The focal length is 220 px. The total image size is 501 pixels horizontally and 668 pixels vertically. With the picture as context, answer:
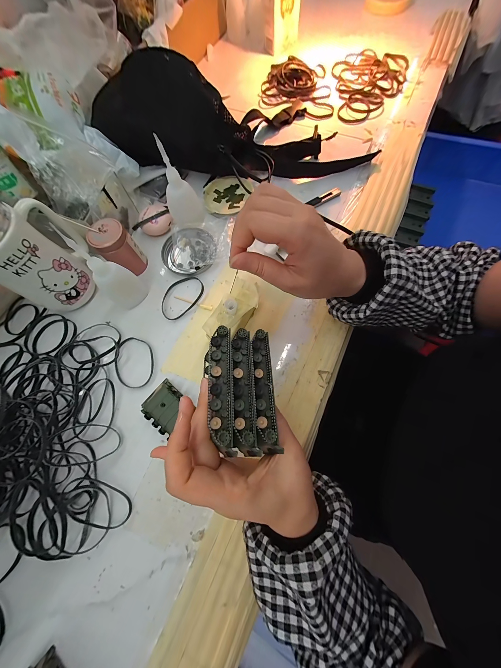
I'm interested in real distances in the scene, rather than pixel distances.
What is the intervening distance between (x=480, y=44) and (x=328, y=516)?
1.020 metres

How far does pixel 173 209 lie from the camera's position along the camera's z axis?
314mm

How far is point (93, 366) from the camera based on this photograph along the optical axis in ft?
0.904

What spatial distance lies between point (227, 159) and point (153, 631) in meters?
0.555

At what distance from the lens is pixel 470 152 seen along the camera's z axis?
0.507 m

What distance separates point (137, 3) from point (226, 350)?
586mm

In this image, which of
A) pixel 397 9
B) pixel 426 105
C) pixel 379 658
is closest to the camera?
pixel 379 658

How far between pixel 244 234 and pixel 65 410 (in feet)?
0.955

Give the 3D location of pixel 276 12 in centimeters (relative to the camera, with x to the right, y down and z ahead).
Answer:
(5.0, -61.8, 44.1)

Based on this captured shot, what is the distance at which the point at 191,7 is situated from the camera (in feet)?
1.480

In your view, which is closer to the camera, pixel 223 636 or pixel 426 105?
pixel 223 636

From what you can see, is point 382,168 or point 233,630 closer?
point 233,630

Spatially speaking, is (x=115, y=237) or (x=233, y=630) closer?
(x=233, y=630)

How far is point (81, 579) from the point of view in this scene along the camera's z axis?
21.6 centimetres

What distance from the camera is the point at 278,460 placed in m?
0.163

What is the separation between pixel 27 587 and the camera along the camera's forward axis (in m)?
0.216

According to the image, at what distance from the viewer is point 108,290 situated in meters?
0.270

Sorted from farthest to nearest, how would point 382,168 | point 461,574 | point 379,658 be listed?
point 382,168 > point 461,574 > point 379,658

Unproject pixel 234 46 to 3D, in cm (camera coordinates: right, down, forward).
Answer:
(-3.6, -65.9, 52.4)

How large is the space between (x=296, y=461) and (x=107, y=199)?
0.379 metres

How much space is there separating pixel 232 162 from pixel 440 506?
23.03 inches

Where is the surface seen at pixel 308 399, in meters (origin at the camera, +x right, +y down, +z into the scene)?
(0.068, 0.079, 0.258)

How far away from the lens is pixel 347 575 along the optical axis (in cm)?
18.6
